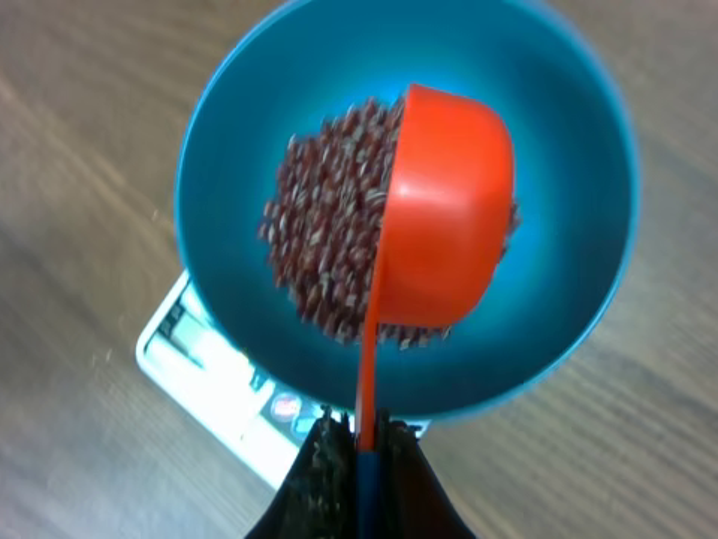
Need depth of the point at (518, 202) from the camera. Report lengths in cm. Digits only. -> 22.6
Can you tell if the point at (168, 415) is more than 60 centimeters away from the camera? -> No.
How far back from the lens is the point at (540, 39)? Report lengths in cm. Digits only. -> 17.8
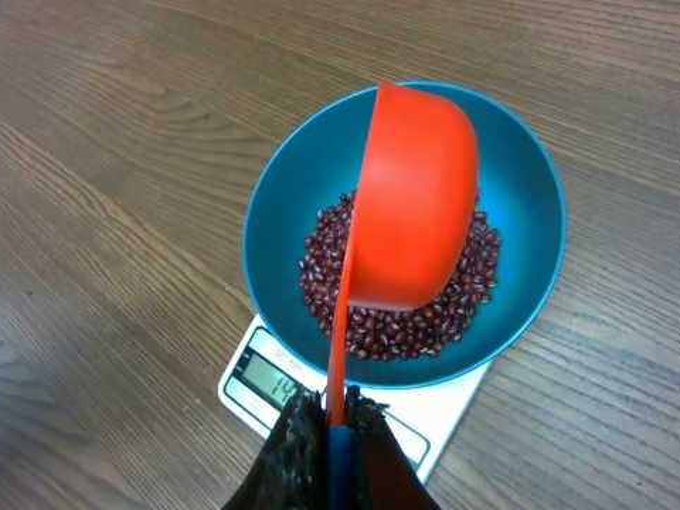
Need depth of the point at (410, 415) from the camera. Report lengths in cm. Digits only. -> 27.8
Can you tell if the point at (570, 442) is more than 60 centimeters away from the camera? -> No.
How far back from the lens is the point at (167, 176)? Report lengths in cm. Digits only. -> 42.7
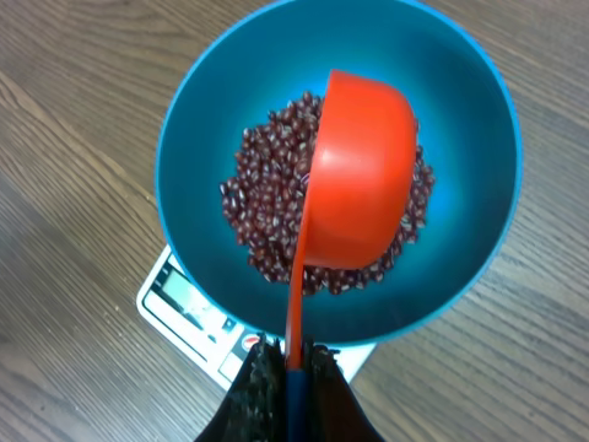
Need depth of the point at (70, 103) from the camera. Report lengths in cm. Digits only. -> 34.0
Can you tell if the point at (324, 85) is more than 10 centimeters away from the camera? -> Yes.
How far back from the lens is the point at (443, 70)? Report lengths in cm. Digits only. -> 19.6
